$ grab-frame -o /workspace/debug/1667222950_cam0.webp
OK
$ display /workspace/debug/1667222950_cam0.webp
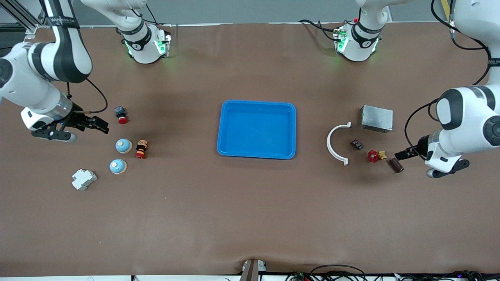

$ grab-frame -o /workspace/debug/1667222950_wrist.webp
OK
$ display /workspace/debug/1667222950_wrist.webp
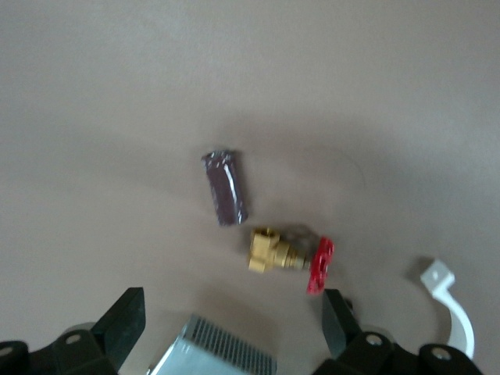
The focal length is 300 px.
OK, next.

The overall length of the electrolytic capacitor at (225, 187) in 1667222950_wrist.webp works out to 6.7 centimeters.
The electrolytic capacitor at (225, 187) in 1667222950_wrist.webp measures 2.5 centimeters across.
